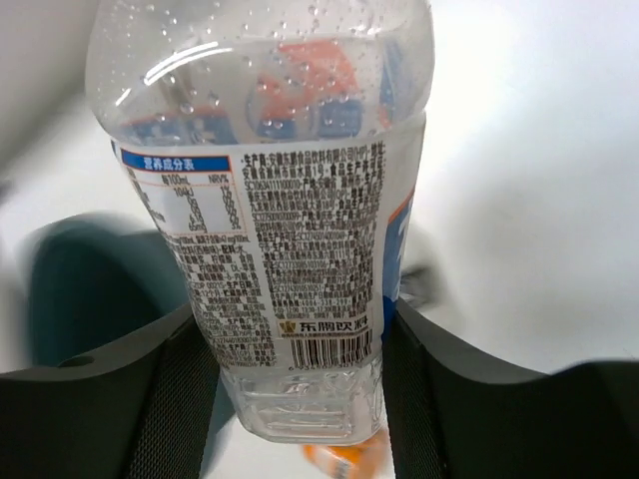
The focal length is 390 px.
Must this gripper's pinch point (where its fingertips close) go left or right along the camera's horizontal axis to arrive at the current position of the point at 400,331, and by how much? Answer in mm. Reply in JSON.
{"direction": "right", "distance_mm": 27}

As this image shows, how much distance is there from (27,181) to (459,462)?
0.94m

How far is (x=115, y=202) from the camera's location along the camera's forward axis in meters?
0.65

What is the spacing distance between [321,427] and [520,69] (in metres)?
0.38

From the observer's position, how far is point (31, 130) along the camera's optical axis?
0.69m

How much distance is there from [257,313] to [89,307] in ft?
1.19

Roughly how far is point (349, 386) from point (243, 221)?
0.212ft

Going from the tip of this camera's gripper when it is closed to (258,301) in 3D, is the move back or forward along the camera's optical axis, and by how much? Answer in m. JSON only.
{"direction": "back", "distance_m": 0.056}

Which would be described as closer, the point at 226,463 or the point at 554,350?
the point at 554,350

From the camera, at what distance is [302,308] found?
3.73 inches

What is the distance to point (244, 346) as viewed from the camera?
10.5 cm

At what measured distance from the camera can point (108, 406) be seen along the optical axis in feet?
0.20

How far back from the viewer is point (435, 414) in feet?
0.22

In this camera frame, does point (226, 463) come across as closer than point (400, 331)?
No

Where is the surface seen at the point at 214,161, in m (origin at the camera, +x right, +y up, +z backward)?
(-0.019, 0.015, -0.071)

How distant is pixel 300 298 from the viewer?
0.305 feet

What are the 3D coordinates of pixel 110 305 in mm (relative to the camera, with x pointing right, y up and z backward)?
(-218, -63, -403)

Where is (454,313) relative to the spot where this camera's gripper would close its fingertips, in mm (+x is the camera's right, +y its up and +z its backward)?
(153, -57, -273)

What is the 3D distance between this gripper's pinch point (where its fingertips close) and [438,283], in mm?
310

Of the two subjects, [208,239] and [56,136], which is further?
[56,136]

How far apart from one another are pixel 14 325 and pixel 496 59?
3.237ft

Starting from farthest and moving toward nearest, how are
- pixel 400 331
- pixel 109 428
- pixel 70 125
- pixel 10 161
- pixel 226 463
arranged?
pixel 10 161 > pixel 70 125 > pixel 226 463 > pixel 400 331 > pixel 109 428

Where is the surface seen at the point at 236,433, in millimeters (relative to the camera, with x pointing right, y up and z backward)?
(-129, -291, -600)

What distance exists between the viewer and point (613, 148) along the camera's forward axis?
0.34 m

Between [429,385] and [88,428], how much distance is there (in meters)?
0.06

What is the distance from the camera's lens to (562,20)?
34.5 cm

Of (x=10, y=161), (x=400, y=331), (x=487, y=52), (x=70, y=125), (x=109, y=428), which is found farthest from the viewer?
(x=10, y=161)
